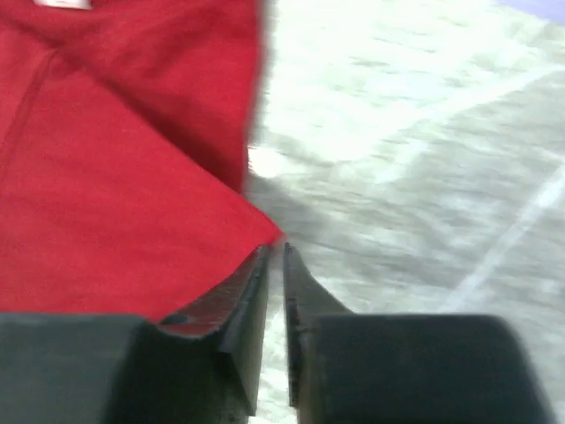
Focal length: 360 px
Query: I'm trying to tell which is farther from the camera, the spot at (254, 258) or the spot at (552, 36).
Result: The spot at (552, 36) sits farther back.
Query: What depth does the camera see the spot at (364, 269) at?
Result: It's about 0.214 metres away.
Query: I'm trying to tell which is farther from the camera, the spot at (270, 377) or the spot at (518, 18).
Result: The spot at (270, 377), I'd say.
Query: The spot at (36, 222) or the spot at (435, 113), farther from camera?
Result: The spot at (36, 222) is farther.
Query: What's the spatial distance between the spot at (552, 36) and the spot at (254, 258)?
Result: That's roughly 0.200 metres.
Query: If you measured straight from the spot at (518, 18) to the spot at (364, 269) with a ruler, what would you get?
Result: Roughly 0.162 metres in a straight line.
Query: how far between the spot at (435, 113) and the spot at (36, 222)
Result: They're about 0.255 metres apart.
